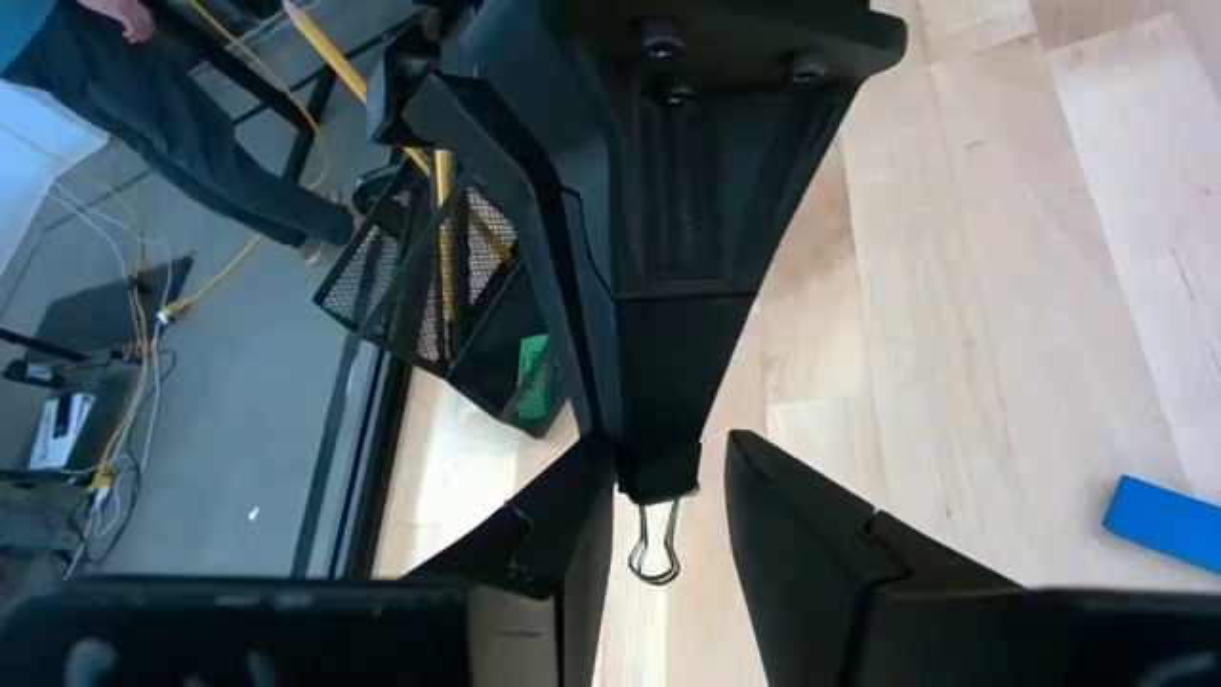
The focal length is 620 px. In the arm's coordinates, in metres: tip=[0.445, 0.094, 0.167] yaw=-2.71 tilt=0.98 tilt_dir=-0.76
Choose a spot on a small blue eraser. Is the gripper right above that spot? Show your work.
Small blue eraser: pixel (1158, 518)
Spot straight below the gripper: (673, 457)
Gap right in the image ≈ 0.097 m
Gap up in the image ≈ 0.015 m, ignoring height (the point only appears below the landing spot because of the viewpoint)
Image right, in the arm's axes = (cos(yaw), sin(yaw)) = (cos(-2.71), sin(-2.71)) = (-0.908, -0.418)
Image up, in the arm's axes = (-sin(yaw), cos(yaw)) = (0.418, -0.908)
Move = gap right × image right + gap up × image up = 0.097 × (-0.908, -0.418) + 0.015 × (0.418, -0.908) = (-0.082, -0.054) m
New position = tip + move = (0.445, 0.094) + (-0.082, -0.054) = (0.363, 0.040) m
Length of the move = √((-0.082)² + (-0.054)²) = 0.098 m
Lined up (within 0.02 m)? 0.098 ≥ 0.02, so no
